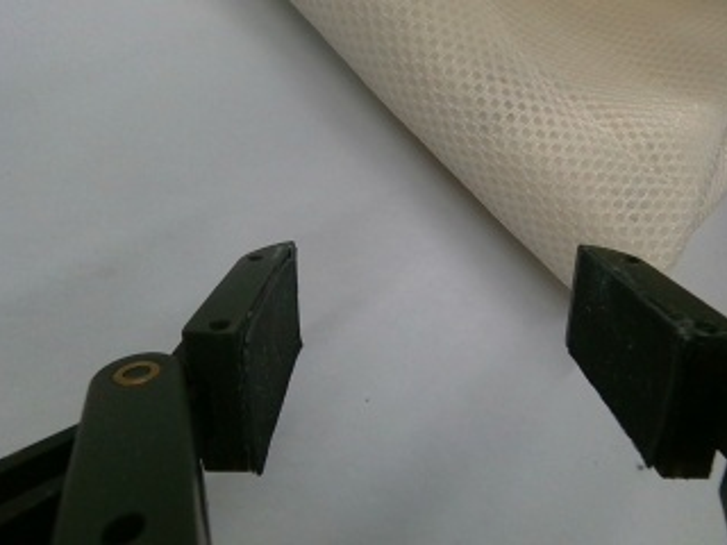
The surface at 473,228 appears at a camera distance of 18.6 centimetres.
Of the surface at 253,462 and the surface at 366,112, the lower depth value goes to the surface at 253,462.
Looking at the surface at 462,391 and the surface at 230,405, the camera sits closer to the surface at 230,405.
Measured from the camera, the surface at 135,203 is 15.1 centimetres away.
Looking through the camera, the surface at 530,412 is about 16.7 centimetres away.
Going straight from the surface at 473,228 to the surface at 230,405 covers 13.3 centimetres.
